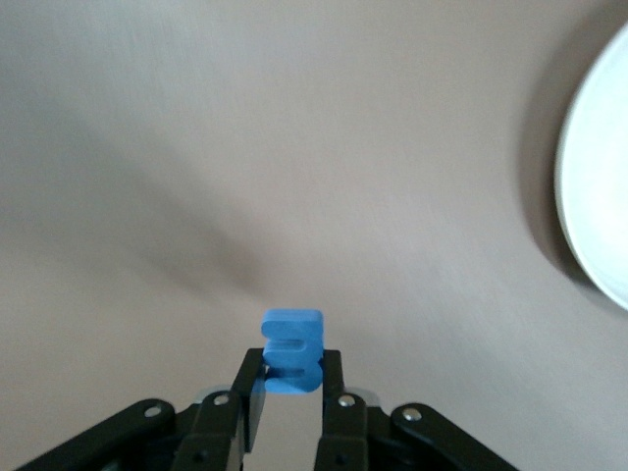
From where the picture was taken, the point at (578, 299) is about 25 cm away.
A string stretched from the point at (43, 19) to the point at (412, 433) would measure 25 cm.
The camera is separated from the point at (412, 433) by 10 cm.
The camera is separated from the point at (43, 19) by 19 cm.
Along the camera's viewing axis, the point at (459, 418) is 26 cm out.
The distance between the lens and the point at (277, 278) is 23 cm.
